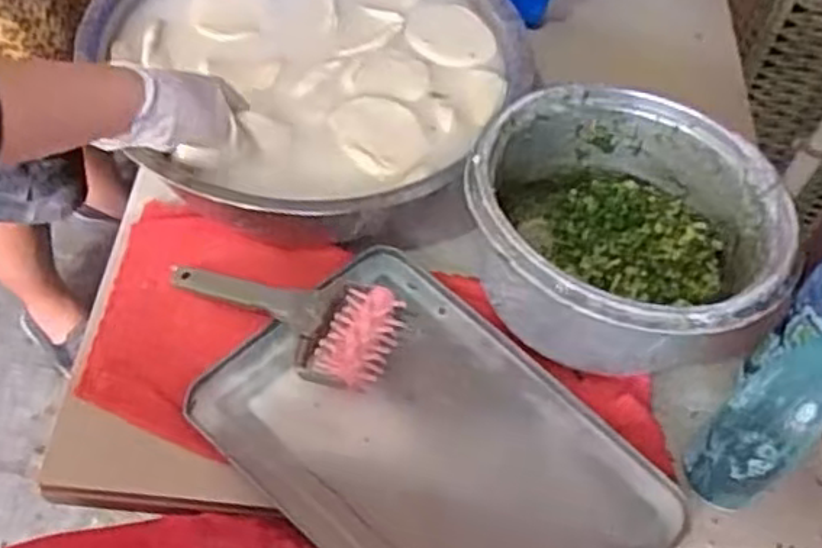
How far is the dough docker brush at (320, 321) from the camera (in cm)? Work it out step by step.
Edge pixels: (172, 283), (405, 305)
Actual size across the line of sight ≈ 18.8 cm
Size in the image = √((405 - 172)² + (305 - 283)²) = 234 px
Focal length ≈ 840 px
Depth = focal length × actual size / size in the image = 840 × 18.8 / 234 = 67.5 cm
